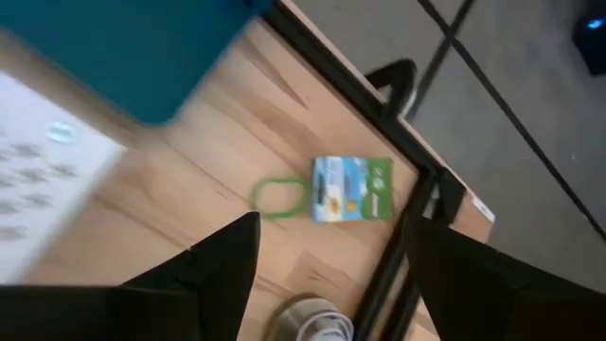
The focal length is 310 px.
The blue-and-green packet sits 0.365 m from the camera.
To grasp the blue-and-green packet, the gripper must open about 0.075 m.
